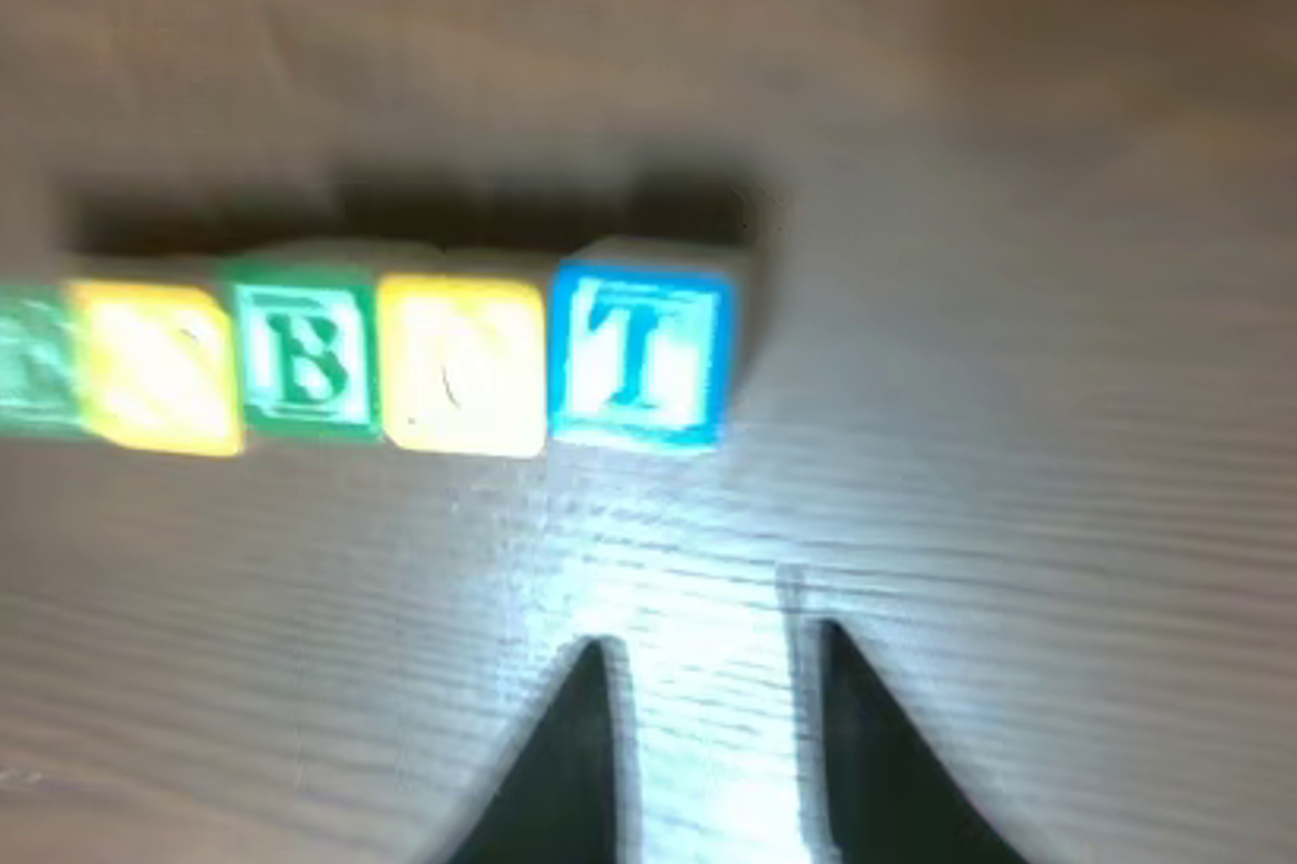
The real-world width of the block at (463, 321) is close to 3 cm.
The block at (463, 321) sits 19 cm from the camera.
